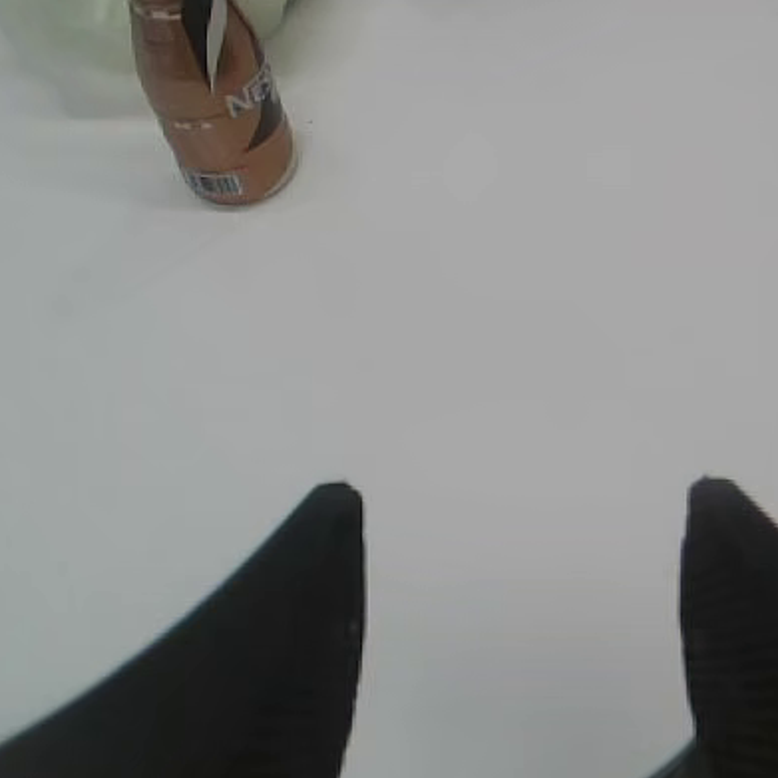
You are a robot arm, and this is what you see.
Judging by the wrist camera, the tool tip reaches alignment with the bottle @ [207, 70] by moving up.
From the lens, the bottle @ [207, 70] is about 42 centimetres away.
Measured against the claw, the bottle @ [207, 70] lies left.
